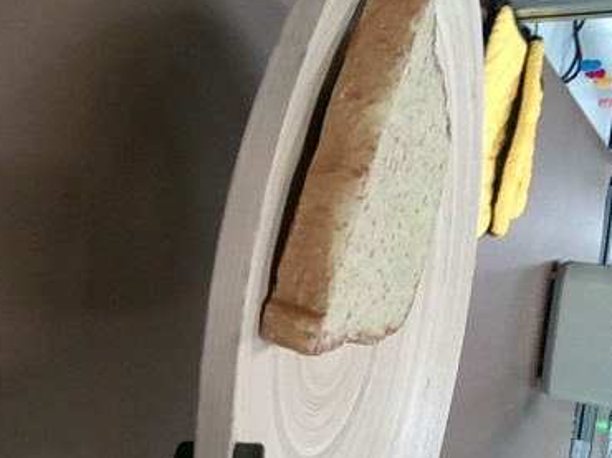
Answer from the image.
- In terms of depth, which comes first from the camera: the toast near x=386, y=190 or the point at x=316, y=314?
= point at x=316, y=314
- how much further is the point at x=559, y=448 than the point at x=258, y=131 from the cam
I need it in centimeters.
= 140.4
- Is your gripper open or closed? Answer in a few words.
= Open, tips apart
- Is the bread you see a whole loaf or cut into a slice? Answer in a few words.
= Cut into a slice
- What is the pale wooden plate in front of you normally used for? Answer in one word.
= Serving
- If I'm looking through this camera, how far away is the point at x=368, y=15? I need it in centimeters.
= 19.2
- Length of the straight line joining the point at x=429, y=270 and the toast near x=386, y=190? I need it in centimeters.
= 14.9
